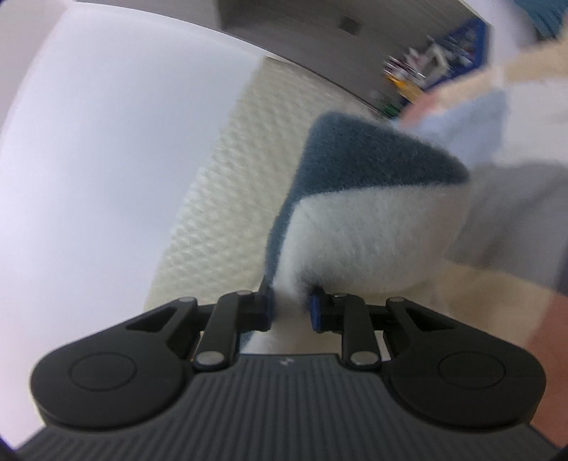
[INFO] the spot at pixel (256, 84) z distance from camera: 0.900 metres.
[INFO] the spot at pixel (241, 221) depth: 0.934 metres.
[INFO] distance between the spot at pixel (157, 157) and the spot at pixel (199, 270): 0.489 metres.
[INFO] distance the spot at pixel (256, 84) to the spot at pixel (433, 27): 0.781 metres.
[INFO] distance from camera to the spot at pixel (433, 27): 0.733 metres.
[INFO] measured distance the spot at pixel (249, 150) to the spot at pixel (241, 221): 0.257 metres.
